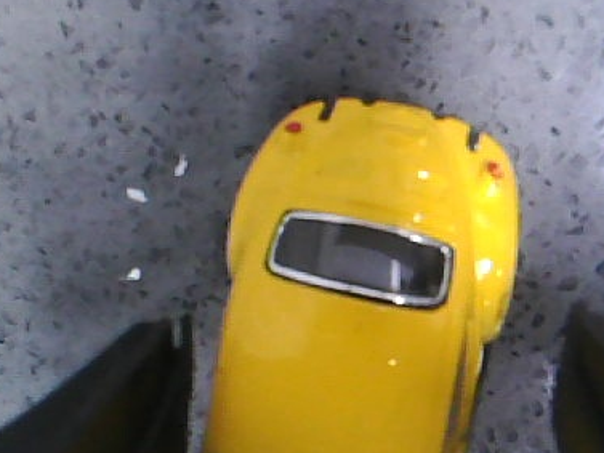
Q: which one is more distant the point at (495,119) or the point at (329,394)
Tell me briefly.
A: The point at (495,119) lies farther out.
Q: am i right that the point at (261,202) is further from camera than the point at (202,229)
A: No.
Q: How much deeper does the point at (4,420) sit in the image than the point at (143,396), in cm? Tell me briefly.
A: Estimated 6.9cm.
